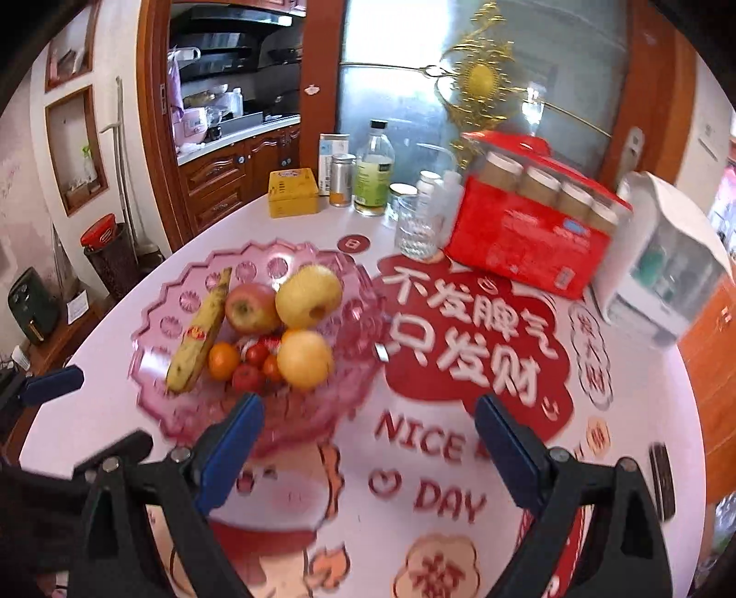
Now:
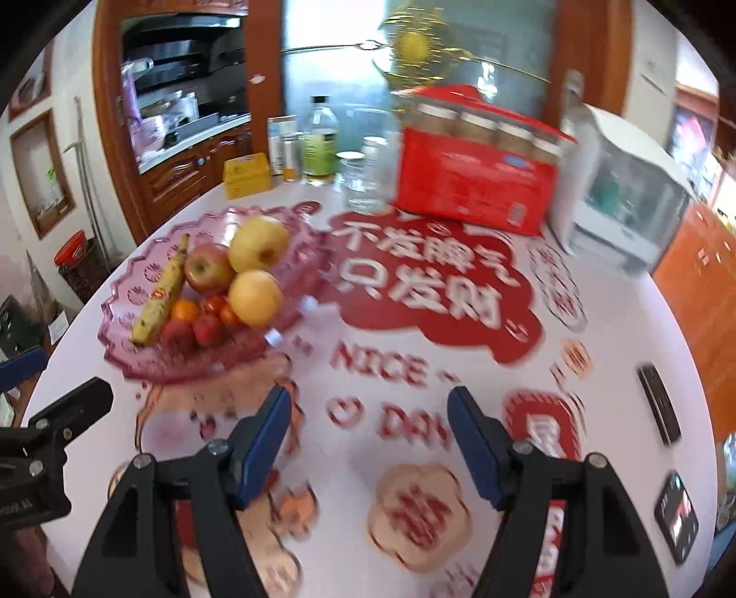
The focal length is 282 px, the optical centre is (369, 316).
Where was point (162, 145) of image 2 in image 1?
[203, 139]
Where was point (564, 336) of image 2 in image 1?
[591, 414]
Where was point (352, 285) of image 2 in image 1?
[399, 346]
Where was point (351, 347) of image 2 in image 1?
[395, 417]
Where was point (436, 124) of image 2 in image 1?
[500, 177]
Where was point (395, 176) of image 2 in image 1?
[450, 223]
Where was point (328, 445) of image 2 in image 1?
[365, 513]
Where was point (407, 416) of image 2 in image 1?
[441, 492]
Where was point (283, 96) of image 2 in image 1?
[337, 112]
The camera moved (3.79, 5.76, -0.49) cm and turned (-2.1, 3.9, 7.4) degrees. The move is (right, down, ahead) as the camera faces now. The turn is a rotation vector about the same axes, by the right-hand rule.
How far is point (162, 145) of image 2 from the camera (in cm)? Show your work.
In image 1: (203, 139)
Lens distortion: too large to triangulate
Depth: about 90.0 cm
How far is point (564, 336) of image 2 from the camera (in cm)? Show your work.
In image 1: (591, 414)
Lens distortion: too large to triangulate
Depth: about 30.2 cm
